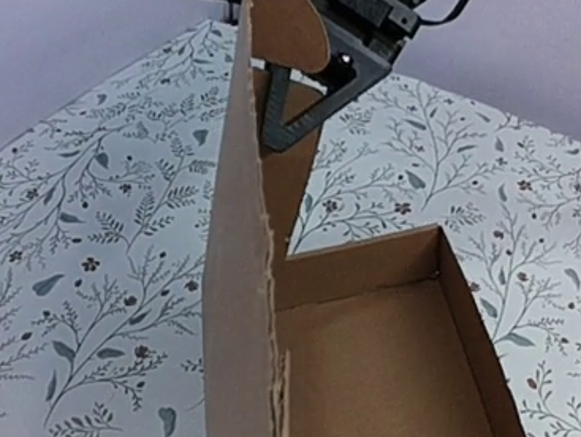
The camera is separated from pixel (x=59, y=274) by 0.466 m.
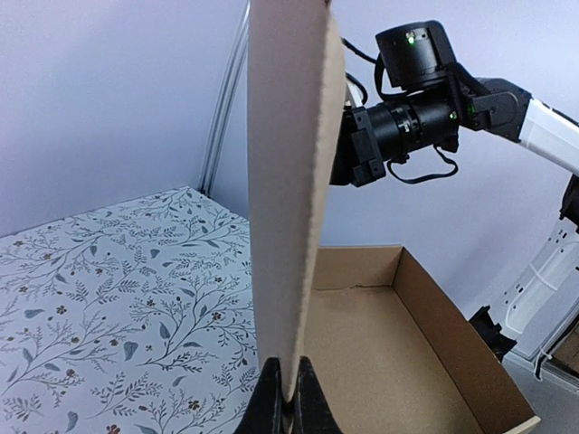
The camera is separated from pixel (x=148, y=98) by 0.594 m.
